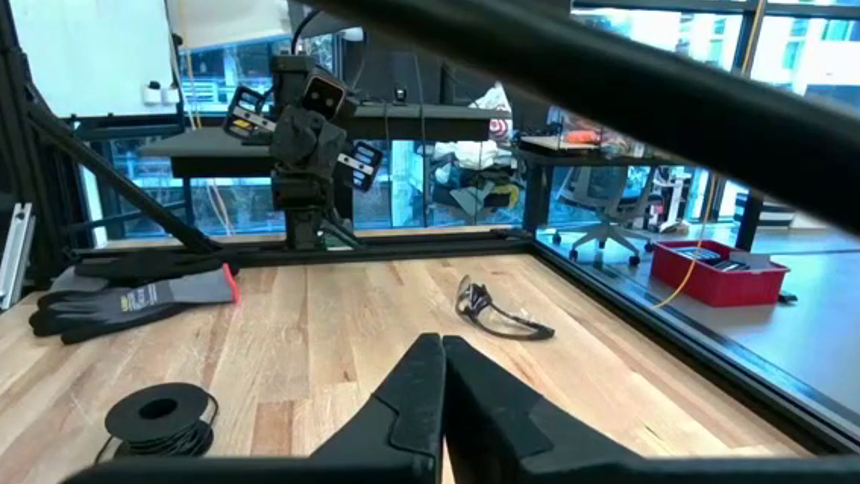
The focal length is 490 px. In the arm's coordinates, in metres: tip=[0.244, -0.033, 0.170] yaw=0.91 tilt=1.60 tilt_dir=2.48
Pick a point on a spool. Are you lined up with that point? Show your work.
Spool: at (160, 427)
Where the gripper would land, going straight down: below the picture
Error right in the picture ~ -0.166 m
Error up in the picture ~ 0.180 m
Picture right, in the arm's axes = (cos(yaw), sin(yaw)) = (cos(0.91), sin(0.91)) = (0.614, 0.790)
Picture up, in the arm's axes = (-sin(yaw), cos(yaw)) = (-0.790, 0.614)
Move = error right * picture right + error up * picture up = -0.166 * (0.614, 0.790) + 0.180 * (-0.790, 0.614) = (-0.244, -0.021) m
Goal = tip + move = (0.244, -0.033) + (-0.244, -0.021) = (0.000, -0.054) m
Distance to move = sqrt((-0.244)**2 + (-0.021)**2) = 0.245 m
Lined up (within 0.02 m)? 0.245 >= 0.02, so no
